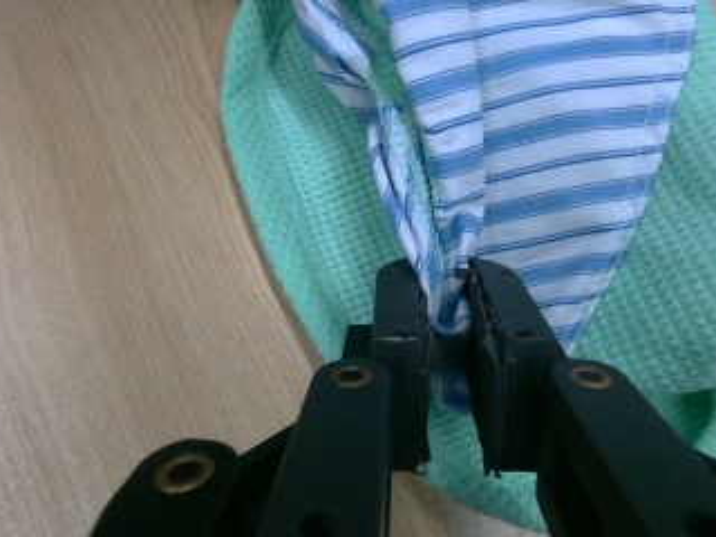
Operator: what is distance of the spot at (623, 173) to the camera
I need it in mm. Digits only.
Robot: 92
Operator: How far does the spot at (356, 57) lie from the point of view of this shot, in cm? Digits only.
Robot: 9.1
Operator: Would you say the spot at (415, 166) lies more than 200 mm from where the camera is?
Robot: No.
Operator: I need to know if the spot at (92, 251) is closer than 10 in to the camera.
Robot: Yes.
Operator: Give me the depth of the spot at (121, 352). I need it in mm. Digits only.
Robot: 115
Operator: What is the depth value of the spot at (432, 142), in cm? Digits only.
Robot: 8.6
